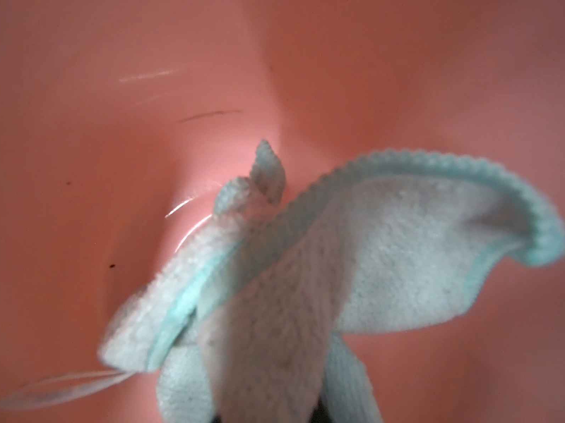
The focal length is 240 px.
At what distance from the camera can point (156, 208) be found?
0.368ft

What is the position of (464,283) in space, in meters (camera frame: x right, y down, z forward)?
(0.058, 0.021, 0.078)

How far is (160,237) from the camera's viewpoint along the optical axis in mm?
116

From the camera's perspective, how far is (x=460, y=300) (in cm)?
8.0

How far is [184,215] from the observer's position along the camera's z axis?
0.386ft

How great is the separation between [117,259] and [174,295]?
6.0 centimetres

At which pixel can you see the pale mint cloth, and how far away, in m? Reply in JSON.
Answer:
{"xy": [384, 256], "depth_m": 0.075}

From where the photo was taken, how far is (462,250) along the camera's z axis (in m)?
0.073

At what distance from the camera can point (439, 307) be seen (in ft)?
0.266

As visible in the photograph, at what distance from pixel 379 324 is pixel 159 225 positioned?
10.4 centimetres

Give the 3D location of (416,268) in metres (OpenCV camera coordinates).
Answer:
(0.042, 0.017, 0.077)

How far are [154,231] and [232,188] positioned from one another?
2.24 inches

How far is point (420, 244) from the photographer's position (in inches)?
2.87

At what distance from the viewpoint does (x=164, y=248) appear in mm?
117
